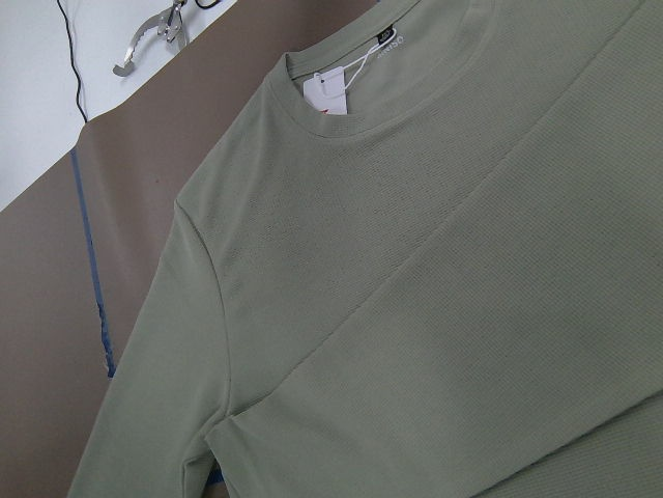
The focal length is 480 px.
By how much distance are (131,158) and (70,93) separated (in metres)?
0.375

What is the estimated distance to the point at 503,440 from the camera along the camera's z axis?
0.293 meters

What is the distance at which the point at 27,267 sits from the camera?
0.596 meters

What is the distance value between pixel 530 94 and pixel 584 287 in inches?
5.04

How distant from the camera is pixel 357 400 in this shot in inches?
13.59

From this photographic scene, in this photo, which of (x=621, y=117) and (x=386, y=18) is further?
(x=386, y=18)

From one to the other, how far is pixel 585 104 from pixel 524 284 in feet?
0.382

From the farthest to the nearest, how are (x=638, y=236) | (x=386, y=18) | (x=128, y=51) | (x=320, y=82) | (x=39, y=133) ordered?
(x=39, y=133) > (x=128, y=51) > (x=320, y=82) > (x=386, y=18) > (x=638, y=236)

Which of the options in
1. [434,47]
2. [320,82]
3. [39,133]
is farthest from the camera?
[39,133]

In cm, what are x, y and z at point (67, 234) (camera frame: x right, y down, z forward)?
(-30.9, -1.4, 55.8)

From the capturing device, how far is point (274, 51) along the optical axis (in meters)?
0.430

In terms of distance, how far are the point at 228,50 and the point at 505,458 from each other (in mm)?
414

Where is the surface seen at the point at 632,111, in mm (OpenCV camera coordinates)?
(176, -80, 280)

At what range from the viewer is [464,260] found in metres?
0.319

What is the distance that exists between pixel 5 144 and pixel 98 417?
0.639m

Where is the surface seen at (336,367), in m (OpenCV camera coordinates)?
(0.002, 0.090, 0.358)

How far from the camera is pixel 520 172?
0.307 metres

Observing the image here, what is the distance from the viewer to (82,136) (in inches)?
22.21

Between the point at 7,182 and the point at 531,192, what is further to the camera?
the point at 7,182

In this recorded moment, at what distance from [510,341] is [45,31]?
94.3 centimetres

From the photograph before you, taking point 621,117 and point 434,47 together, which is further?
point 434,47

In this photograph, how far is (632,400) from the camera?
0.854ft

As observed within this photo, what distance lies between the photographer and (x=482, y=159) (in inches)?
12.70
